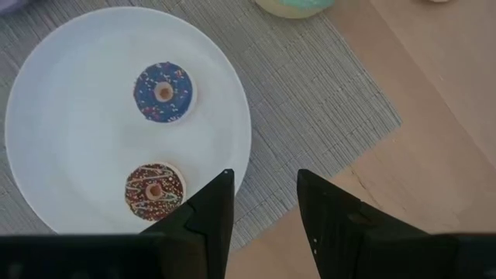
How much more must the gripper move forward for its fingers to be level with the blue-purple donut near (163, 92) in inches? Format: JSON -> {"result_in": 3.8}
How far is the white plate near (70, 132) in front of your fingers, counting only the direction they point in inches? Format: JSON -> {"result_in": 4.0}
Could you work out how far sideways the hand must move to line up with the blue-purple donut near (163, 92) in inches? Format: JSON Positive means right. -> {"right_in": -2.9}
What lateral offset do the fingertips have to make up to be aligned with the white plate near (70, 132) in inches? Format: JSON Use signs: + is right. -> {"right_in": -6.3}
